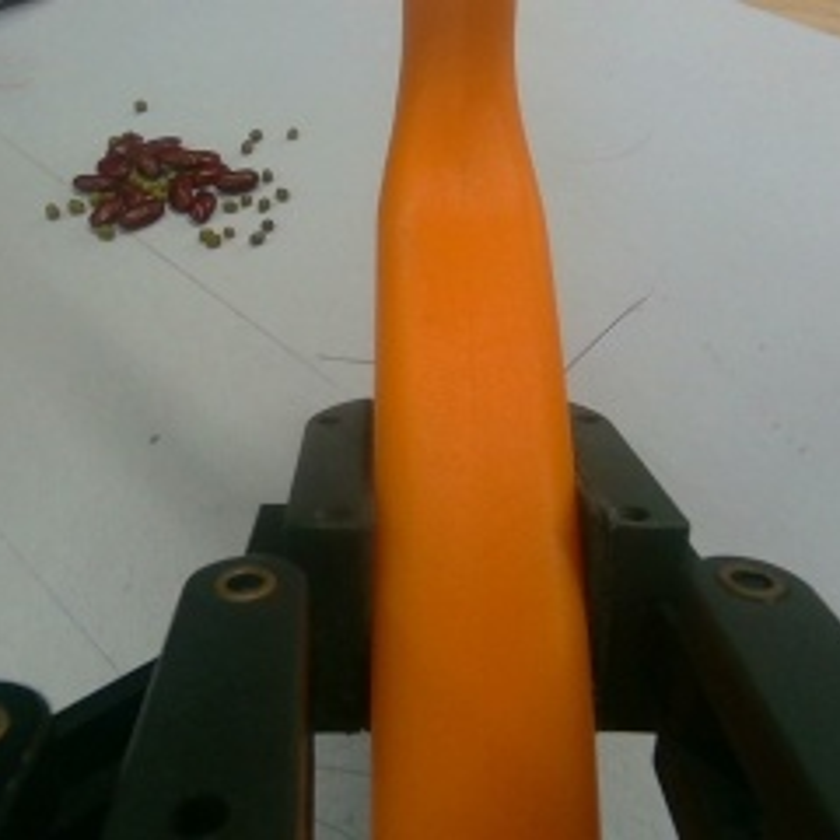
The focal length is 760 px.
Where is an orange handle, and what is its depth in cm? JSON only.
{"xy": [474, 404], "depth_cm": 8.9}
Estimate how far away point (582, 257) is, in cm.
25.4
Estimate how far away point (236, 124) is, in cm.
29.8
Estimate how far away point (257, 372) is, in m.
0.224
